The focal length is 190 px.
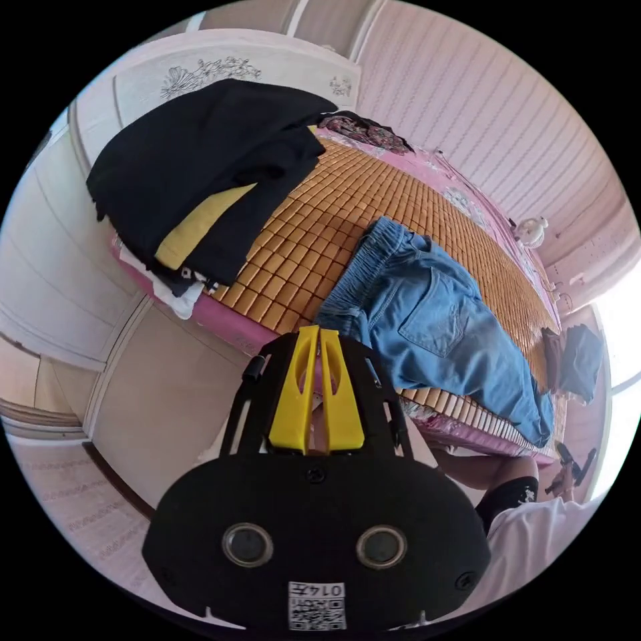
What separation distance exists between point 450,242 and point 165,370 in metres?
1.307

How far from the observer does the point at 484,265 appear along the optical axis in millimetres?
543

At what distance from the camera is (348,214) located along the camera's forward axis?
42.4 cm

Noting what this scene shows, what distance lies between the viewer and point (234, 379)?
2.544 ft

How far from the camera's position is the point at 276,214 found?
1.234 ft

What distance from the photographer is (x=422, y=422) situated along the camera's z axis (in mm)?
327

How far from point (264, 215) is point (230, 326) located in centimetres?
20.2

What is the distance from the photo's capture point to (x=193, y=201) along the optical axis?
14.4cm

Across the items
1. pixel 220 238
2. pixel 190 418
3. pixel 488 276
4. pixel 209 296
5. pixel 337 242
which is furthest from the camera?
pixel 190 418

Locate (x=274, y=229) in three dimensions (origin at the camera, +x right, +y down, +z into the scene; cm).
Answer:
(-10.2, -20.7, 36.0)

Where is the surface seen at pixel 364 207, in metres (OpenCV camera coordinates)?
(0.120, -0.336, 0.457)

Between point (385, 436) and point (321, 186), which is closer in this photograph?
point (385, 436)

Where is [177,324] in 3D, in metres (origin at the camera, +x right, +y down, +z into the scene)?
(-0.743, -0.011, 0.793)

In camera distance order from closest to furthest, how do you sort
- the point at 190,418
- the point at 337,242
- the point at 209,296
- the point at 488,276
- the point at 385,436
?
1. the point at 385,436
2. the point at 209,296
3. the point at 337,242
4. the point at 488,276
5. the point at 190,418

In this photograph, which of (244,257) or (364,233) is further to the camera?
(364,233)

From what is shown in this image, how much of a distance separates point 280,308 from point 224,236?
14.5 cm

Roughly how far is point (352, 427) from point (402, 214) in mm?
621

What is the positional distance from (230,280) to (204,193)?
0.447 feet

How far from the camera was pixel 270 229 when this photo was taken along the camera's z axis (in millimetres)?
358

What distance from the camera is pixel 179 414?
66.3 centimetres

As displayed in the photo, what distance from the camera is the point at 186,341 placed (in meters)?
0.779

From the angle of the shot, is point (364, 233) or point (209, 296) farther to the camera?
point (364, 233)

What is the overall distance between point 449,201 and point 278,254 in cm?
93.9
